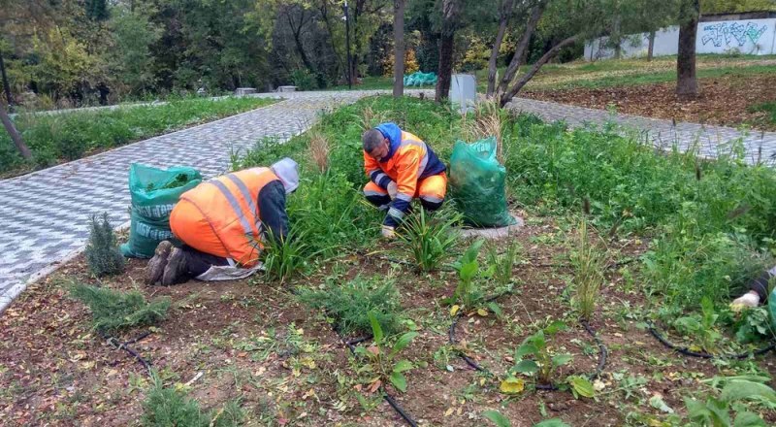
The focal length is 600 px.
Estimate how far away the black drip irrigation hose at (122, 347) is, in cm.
354.9
